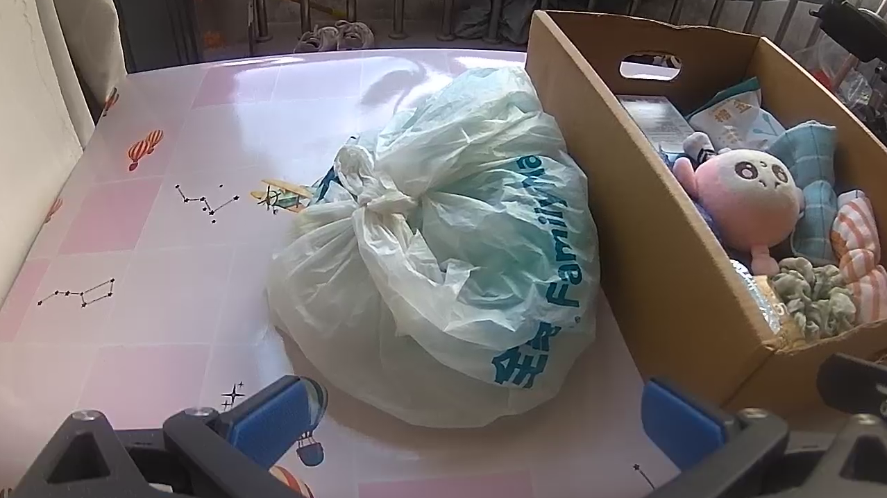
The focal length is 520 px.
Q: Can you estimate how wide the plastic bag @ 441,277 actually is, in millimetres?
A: Approximately 199 millimetres
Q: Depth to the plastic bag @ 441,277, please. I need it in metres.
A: Approximately 0.278 metres
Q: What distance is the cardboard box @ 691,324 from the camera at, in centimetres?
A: Approximately 25.8 centimetres
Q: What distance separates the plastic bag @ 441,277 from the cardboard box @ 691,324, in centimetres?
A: Approximately 13.7 centimetres
